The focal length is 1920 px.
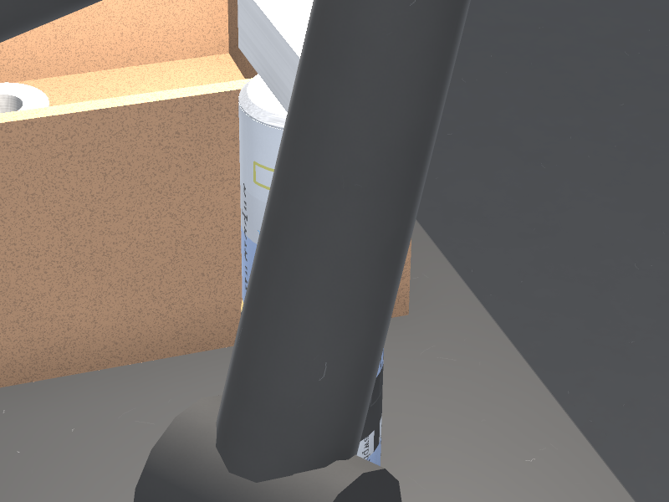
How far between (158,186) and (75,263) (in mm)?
64

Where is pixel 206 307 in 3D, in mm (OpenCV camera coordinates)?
(-75, 33, 1118)

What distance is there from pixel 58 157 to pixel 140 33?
407 millimetres

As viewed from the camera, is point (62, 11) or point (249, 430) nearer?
point (62, 11)

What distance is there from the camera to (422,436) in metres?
1.067

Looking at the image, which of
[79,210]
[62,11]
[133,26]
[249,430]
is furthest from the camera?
[133,26]

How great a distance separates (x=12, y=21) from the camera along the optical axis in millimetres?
581

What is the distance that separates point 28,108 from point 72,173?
1.023 feet

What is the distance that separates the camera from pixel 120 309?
1100mm

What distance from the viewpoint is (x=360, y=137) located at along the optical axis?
0.699 meters

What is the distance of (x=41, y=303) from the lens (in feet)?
3.547

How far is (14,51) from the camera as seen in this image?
4.605 ft

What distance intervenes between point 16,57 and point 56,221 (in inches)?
14.97

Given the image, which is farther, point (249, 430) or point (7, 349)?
point (7, 349)

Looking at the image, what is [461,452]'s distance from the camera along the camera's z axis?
1.056 m

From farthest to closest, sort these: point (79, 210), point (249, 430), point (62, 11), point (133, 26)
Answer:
point (133, 26) > point (79, 210) > point (249, 430) > point (62, 11)

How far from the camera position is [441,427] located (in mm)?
1074

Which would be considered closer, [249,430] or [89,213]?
[249,430]

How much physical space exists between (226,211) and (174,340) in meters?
0.089

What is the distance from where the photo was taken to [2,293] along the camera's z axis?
3.509ft

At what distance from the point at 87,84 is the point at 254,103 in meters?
0.534

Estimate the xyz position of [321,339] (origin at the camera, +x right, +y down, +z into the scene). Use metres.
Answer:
(-0.005, 0.033, 0.718)

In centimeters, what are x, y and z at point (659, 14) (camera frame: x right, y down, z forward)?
(63.1, -45.9, 373.1)
